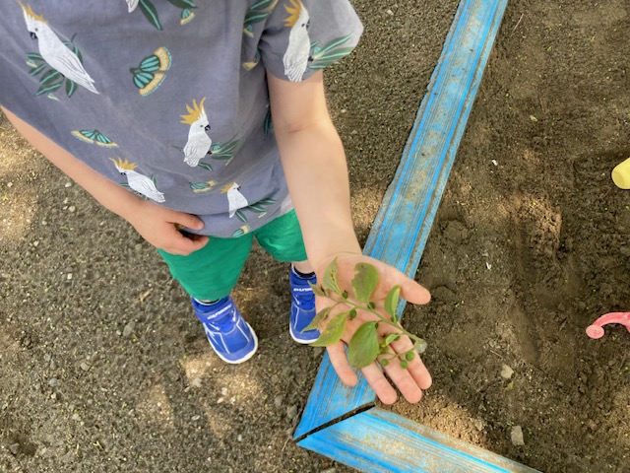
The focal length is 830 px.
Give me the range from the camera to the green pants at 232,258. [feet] 4.3
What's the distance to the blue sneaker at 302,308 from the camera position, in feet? 4.9
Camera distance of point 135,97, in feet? 3.2
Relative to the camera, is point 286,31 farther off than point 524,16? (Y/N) N
